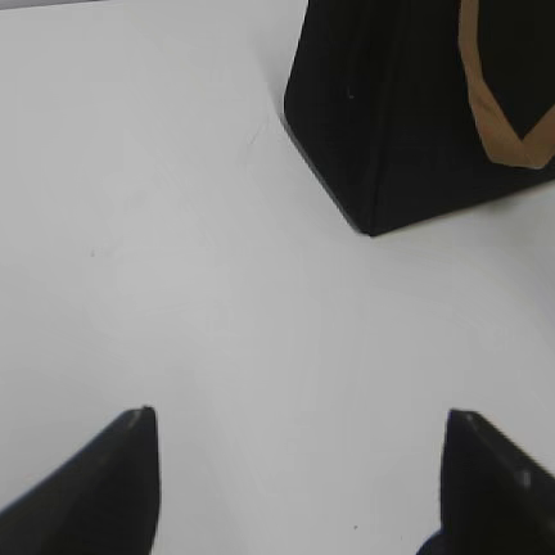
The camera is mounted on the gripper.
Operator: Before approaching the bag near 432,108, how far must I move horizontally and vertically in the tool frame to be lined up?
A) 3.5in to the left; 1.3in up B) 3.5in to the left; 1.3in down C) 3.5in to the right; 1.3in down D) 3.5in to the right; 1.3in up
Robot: D
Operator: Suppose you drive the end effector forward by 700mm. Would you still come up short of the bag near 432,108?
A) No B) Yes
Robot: A
